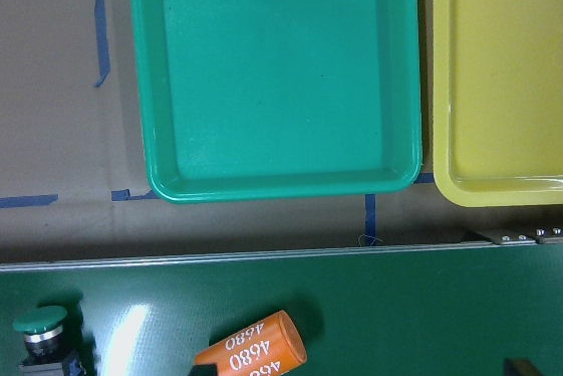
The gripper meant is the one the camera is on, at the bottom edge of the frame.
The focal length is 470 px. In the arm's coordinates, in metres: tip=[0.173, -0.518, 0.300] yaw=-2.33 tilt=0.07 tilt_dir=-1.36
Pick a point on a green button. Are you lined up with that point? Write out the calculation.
Green button: pixel (43, 319)
Spot straight below the gripper: (327, 257)
Offset right in the picture ≈ -0.235 m
Offset up in the picture ≈ -0.043 m
Picture right, in the arm's axes = (cos(yaw), sin(yaw)) = (cos(-2.33), sin(-2.33)) = (-0.688, -0.725)
Picture up, in the arm's axes = (-sin(yaw), cos(yaw)) = (0.725, -0.688)
Move = offset right × picture right + offset up × picture up = -0.235 × (-0.688, -0.725) + (-0.043) × (0.725, -0.688) = (0.131, 0.200) m
Goal = tip + move = (0.173, -0.518) + (0.131, 0.200) = (0.304, -0.318) m
Length of the move = √(0.131² + 0.200²) = 0.239 m
Lined up (within 0.02 m)? 0.239 ≥ 0.02, so no
